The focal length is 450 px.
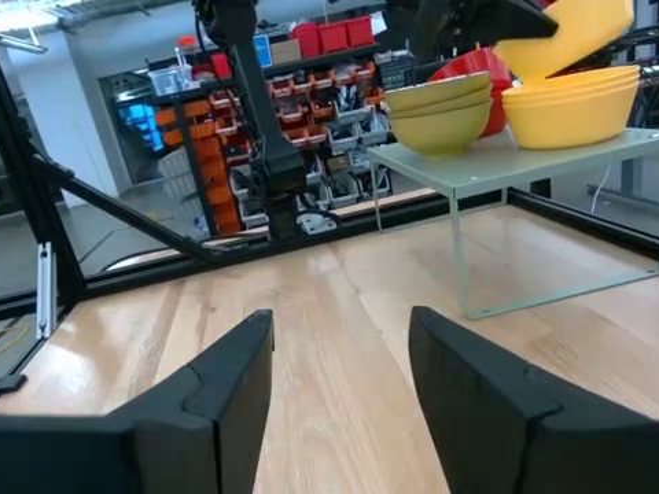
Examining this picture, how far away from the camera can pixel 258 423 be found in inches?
3.33

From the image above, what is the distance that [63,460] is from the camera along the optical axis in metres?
0.034

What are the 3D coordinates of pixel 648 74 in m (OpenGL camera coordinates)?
(1.638, 0.888, -2.410)

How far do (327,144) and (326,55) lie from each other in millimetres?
426

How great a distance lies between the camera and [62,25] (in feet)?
14.218

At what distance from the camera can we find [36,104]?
14.492ft

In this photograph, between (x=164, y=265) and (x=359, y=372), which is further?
(x=164, y=265)

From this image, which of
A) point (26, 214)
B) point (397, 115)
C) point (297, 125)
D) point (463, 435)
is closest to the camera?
point (463, 435)

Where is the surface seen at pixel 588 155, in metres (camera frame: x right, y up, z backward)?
(0.228, 0.081, -0.410)

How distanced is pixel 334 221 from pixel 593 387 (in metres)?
0.481

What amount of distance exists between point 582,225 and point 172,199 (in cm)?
257.5

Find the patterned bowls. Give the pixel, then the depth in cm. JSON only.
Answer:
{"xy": [444, 115], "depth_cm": 47.4}

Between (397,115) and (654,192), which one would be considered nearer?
(397,115)

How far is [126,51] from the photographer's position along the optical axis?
14.950 ft

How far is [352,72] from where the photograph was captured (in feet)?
7.147

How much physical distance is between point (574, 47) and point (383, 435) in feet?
1.203

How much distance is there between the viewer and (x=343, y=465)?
11.98 inches

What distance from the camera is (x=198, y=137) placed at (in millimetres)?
2530
